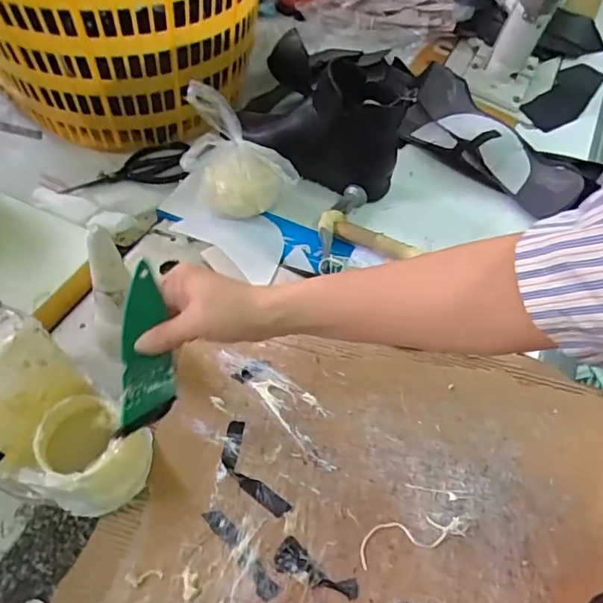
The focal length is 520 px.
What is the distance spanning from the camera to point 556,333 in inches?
12.13

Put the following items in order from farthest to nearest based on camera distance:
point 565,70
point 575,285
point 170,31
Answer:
point 565,70 → point 170,31 → point 575,285

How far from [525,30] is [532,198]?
0.304 metres

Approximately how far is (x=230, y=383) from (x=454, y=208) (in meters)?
0.383

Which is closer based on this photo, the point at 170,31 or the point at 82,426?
the point at 82,426

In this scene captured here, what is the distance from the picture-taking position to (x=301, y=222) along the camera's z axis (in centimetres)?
66.4

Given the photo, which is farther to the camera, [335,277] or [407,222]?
[407,222]

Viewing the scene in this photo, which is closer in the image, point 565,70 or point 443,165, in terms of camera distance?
point 443,165

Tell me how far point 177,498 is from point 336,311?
207 millimetres

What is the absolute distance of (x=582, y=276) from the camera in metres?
0.273

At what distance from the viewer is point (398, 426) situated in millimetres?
474

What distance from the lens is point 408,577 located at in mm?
399

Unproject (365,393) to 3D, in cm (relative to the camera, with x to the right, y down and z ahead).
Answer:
(6.1, 8.8, 49.1)

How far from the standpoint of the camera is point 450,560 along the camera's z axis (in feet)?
1.343

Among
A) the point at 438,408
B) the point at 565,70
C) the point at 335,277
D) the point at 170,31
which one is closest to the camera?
the point at 335,277

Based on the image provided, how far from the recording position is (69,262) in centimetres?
61.4

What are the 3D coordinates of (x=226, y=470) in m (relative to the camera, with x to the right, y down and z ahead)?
(-0.064, 0.144, 0.441)

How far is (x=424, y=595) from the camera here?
39.3 cm

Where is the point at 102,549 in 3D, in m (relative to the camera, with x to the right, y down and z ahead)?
(-0.154, 0.192, 0.400)

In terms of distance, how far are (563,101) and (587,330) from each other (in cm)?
71.9

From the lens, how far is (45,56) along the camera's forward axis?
635 millimetres

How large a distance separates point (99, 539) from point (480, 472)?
0.320 meters

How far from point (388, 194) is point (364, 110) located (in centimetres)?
13.6
